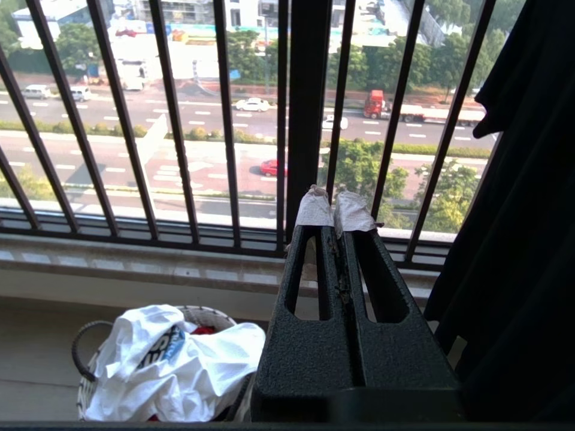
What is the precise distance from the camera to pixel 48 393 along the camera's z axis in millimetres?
1156

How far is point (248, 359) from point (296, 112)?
547 mm

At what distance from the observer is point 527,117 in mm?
454

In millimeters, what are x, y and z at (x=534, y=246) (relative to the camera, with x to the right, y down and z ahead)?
(301, 38, 465)

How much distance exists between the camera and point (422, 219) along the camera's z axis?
1.029m

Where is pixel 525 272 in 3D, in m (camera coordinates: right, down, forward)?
(0.301, 0.072, 0.482)

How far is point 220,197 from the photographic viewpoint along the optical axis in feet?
3.639

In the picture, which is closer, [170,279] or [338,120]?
[338,120]

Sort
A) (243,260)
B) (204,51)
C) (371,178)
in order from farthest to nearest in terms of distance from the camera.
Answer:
1. (243,260)
2. (371,178)
3. (204,51)

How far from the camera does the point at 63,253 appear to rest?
3.962 ft

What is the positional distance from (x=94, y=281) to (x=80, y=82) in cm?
61.1

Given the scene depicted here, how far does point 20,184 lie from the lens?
3.692 ft

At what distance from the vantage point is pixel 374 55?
793 millimetres

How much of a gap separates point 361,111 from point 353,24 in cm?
19.1

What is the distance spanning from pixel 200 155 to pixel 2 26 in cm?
48.0

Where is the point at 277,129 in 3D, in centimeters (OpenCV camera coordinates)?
(-2.4, -20.6, 94.0)

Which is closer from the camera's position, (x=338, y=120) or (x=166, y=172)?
(x=338, y=120)

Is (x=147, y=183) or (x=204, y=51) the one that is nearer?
(x=204, y=51)

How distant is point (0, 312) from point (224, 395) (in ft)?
3.362

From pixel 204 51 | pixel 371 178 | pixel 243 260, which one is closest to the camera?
pixel 204 51

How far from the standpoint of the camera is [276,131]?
0.948 m

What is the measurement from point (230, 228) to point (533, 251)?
0.868m

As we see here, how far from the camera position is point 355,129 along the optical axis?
2.993ft
